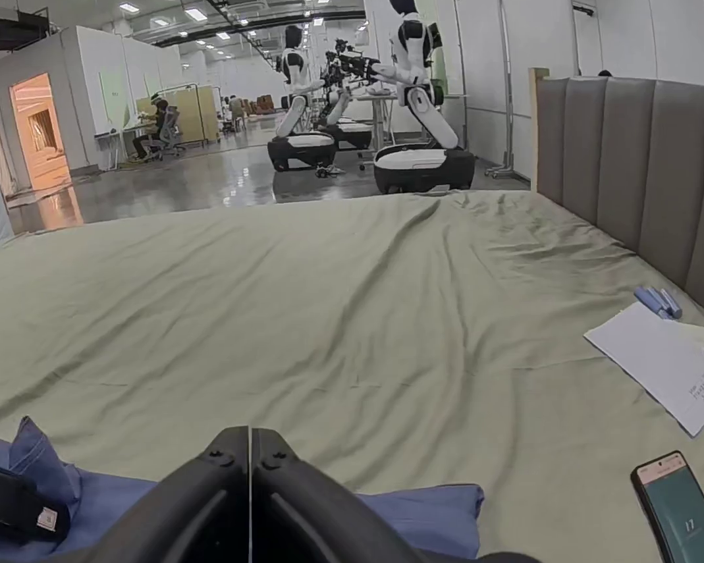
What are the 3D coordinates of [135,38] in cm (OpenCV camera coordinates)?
(-449.1, -561.6, 628.2)

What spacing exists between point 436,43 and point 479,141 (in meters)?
1.769

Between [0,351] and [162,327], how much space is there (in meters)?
0.298

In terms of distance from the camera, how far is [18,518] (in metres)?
0.151

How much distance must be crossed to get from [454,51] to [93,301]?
4.572 metres

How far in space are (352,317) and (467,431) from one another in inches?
9.19

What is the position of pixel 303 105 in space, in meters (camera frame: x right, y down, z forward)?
(-0.442, -1.883, 3.717)

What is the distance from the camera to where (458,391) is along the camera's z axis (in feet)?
1.285

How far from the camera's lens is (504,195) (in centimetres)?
108.3

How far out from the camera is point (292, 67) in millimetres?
3416

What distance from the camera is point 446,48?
4.018 m

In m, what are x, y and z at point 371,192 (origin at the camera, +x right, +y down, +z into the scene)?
(0.170, -0.706, 2.988)

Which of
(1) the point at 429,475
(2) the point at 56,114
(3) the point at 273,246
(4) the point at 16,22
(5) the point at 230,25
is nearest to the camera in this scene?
(1) the point at 429,475

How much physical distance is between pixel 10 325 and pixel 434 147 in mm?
2709

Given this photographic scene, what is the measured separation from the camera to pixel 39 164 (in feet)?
18.868

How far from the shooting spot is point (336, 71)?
3.923 metres

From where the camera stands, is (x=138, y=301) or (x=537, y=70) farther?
(x=537, y=70)

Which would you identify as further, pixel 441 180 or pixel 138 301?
pixel 441 180

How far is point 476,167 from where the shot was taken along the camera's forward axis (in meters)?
3.661

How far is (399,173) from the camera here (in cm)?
252.1

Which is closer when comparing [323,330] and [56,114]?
[323,330]

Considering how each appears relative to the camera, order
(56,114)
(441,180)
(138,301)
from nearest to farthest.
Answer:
1. (138,301)
2. (441,180)
3. (56,114)

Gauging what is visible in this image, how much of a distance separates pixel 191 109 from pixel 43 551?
8402 millimetres
